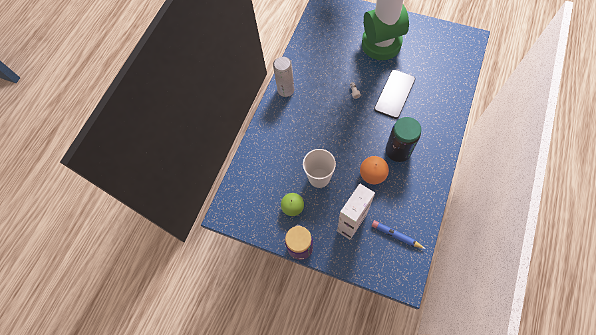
The image puts pixel (419, 127) at a depth of 100.5 cm.
From where the picture was taken, the can near (284, 76) is about 112.2 cm away.
Between pixel (394, 102) and the box near (354, 211), the nearer to the camera turns out to be the box near (354, 211).
